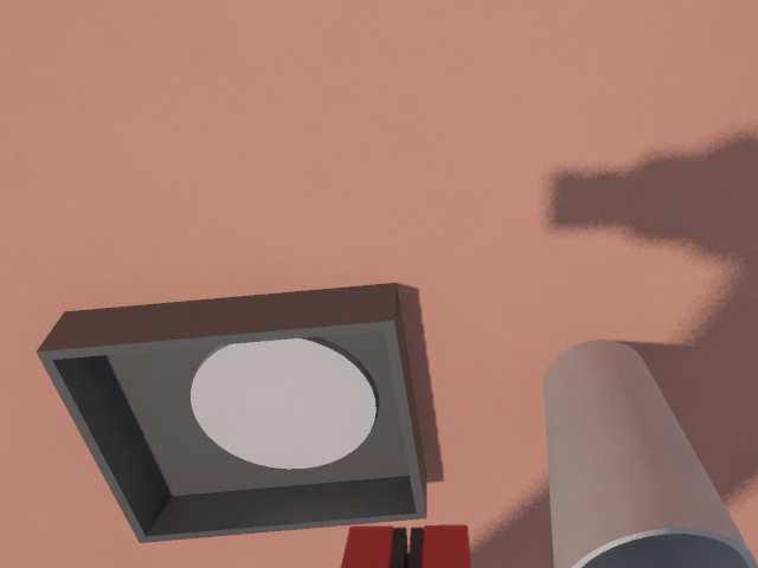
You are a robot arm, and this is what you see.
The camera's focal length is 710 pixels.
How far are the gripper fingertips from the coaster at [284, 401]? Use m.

0.220 metres

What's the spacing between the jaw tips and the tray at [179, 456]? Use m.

0.269 metres

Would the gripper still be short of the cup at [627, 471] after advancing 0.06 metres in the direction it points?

yes

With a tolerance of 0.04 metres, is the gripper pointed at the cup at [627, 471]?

no

